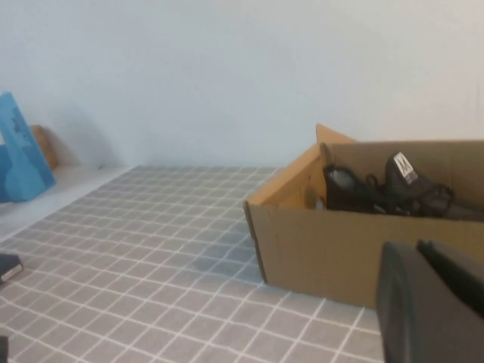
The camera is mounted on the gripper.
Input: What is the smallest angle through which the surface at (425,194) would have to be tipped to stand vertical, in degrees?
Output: 51
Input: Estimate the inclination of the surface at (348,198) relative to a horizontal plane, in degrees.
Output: 76
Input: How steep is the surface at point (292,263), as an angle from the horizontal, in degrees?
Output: 89
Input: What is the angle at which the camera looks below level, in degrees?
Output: 21
